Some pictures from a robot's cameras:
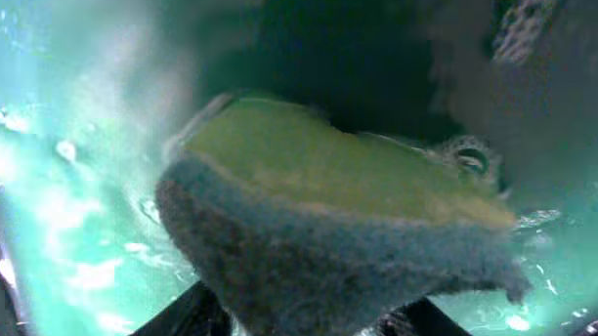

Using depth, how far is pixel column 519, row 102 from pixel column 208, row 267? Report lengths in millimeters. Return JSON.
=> {"result_mm": 73}
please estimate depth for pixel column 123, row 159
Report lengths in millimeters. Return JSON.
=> {"result_mm": 80}
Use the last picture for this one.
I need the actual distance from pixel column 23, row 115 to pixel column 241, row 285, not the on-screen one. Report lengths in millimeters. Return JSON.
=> {"result_mm": 64}
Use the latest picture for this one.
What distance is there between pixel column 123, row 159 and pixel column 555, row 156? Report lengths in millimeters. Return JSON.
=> {"result_mm": 105}
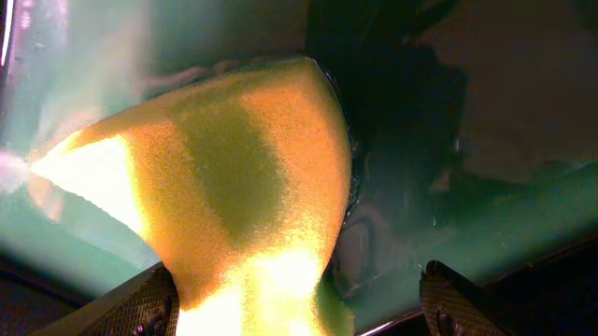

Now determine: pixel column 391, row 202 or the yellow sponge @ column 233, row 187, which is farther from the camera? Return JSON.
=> {"result": "pixel column 391, row 202"}
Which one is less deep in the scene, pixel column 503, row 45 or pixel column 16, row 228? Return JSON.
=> {"result": "pixel column 503, row 45"}
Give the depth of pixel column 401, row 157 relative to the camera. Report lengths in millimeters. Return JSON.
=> {"result_mm": 98}
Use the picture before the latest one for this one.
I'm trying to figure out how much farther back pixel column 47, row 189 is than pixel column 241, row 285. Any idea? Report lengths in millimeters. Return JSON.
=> {"result_mm": 25}
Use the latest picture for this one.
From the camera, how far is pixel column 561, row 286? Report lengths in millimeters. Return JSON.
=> {"result_mm": 106}
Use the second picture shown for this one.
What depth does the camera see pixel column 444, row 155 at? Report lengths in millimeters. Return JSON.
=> {"result_mm": 95}
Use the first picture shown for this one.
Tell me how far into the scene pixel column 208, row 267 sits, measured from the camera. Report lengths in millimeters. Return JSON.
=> {"result_mm": 62}
